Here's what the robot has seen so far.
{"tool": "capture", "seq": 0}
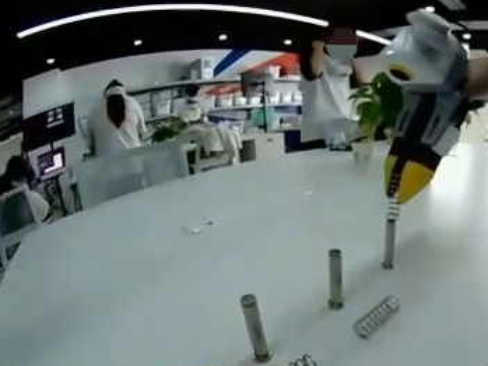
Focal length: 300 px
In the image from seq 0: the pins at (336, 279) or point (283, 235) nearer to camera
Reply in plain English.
Should be the pins at (336, 279).

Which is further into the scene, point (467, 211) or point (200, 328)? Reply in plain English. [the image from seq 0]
Point (467, 211), it's more distant.

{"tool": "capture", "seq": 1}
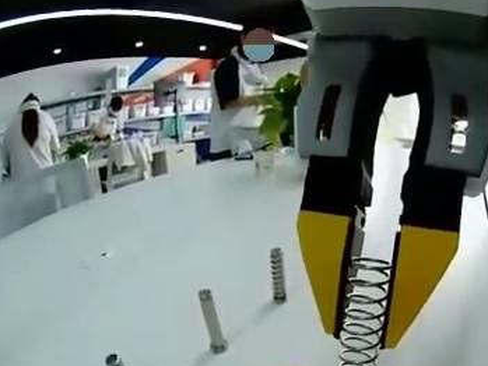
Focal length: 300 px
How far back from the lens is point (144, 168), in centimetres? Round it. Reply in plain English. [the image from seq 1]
Its depth is about 246 centimetres.

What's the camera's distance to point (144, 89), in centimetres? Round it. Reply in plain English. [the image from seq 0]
The depth is 374 centimetres.

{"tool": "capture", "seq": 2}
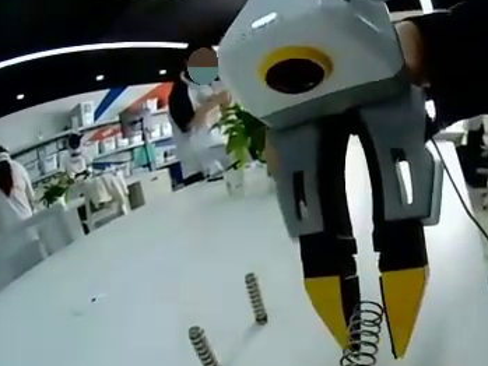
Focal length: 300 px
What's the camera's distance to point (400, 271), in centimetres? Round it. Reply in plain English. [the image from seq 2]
About 11 centimetres from the camera.

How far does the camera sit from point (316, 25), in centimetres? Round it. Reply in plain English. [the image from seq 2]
9 centimetres from the camera.

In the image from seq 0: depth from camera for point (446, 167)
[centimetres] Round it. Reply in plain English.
Point (446, 167) sits about 85 centimetres away.

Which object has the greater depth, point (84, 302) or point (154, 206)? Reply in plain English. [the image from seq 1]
The farther one is point (154, 206).

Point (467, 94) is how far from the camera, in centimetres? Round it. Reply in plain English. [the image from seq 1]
Its depth is about 9 centimetres.

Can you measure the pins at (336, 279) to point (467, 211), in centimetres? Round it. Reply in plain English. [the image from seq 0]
~39 centimetres

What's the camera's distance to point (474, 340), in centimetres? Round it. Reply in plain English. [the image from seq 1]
I'd estimate 17 centimetres.

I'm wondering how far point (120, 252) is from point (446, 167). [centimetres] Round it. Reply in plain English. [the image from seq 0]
The distance is about 100 centimetres.

